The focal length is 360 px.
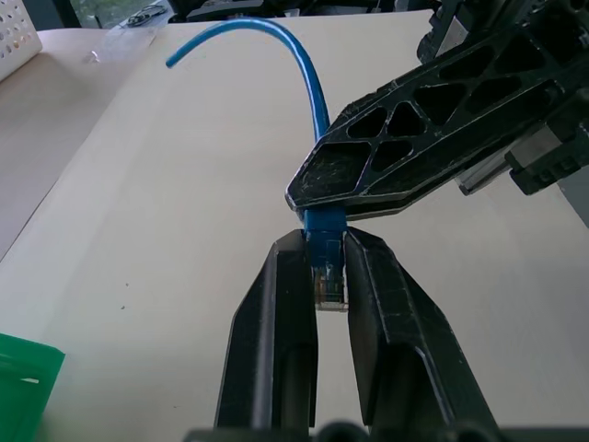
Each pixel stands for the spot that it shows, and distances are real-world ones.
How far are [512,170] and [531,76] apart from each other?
0.031m

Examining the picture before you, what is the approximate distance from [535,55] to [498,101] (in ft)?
0.056

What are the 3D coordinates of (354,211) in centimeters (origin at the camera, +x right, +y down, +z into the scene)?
(1.6, -0.3, 9.9)

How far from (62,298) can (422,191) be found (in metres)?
0.228

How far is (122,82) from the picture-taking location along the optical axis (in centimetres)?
40.8

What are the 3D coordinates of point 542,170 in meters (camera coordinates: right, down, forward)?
(0.070, -0.015, 0.101)

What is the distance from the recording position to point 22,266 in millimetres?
241

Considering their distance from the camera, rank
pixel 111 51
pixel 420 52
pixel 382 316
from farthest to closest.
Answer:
pixel 111 51 > pixel 420 52 > pixel 382 316

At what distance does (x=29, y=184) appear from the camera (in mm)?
294

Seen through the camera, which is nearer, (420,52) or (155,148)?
(420,52)

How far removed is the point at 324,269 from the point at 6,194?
308 millimetres

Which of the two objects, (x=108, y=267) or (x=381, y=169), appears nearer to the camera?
(x=381, y=169)

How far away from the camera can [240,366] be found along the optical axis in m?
0.061

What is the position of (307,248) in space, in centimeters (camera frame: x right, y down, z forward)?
(0.3, 0.6, 8.7)

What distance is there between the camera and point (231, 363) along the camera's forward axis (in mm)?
61

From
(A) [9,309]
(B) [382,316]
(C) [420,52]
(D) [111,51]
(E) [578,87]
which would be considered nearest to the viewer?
(B) [382,316]

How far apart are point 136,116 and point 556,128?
1.176 feet

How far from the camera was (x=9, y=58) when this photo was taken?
15.95 inches

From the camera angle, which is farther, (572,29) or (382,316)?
(572,29)

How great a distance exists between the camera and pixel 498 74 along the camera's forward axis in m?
0.092

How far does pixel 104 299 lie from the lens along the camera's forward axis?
0.728 feet

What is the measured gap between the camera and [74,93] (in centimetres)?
39.7

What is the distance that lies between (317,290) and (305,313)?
0.024 metres
